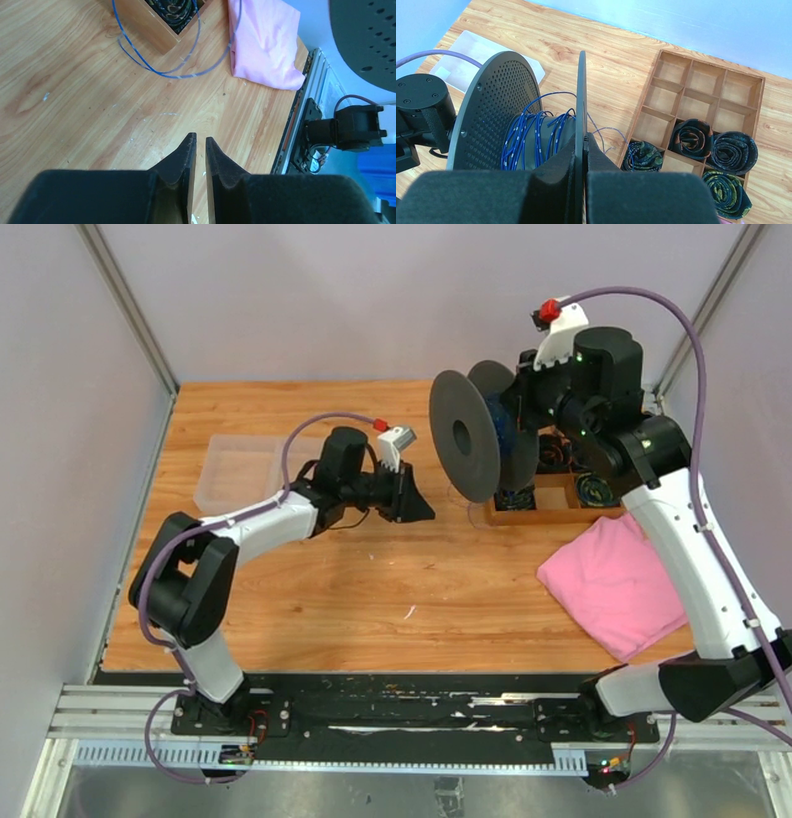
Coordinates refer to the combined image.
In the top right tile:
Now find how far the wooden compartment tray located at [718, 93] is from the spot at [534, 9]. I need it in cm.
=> Around 63.1 cm
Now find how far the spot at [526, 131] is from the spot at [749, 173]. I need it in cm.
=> Around 47.8 cm
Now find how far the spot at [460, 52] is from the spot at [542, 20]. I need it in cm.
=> Around 27.9 cm
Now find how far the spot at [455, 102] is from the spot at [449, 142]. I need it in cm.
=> Around 37.6 cm
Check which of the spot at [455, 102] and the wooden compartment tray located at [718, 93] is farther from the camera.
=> The spot at [455, 102]
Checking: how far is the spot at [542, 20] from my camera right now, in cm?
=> Around 67.4 cm
